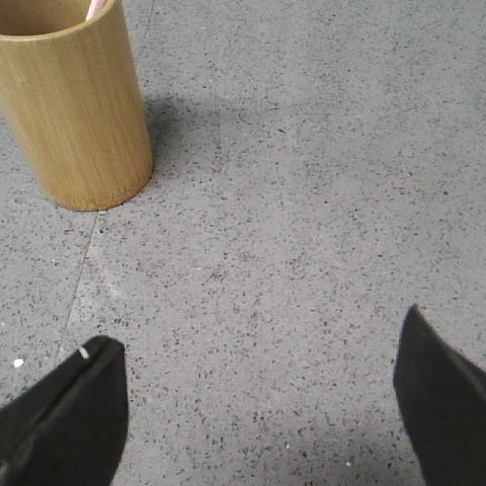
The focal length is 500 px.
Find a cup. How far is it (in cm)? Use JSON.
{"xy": [59, 70], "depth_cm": 24.6}
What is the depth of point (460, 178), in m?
0.36
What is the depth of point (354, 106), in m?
0.40
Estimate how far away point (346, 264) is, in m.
0.32
